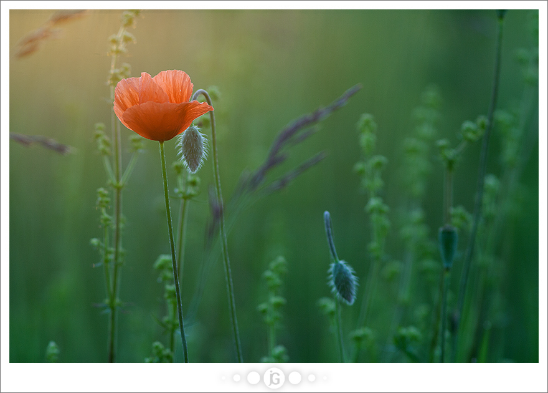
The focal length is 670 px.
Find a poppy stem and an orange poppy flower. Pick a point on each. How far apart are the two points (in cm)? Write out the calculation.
Poppy stem: pixel (480, 177), depth ~ 45.9 cm
Orange poppy flower: pixel (157, 105), depth ~ 35.2 cm
Difference across the image ~ 20.5 cm
Depth difference = 45.9 - 35.2 = 10.7 cm
Straight-line distance = sqrt(difference across the image**2 + depth difference**2) = sqrt(20.5**2 + 10.7**2) = 23.1 cm
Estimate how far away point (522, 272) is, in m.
0.62
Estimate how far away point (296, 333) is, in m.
0.63
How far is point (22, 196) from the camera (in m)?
0.60
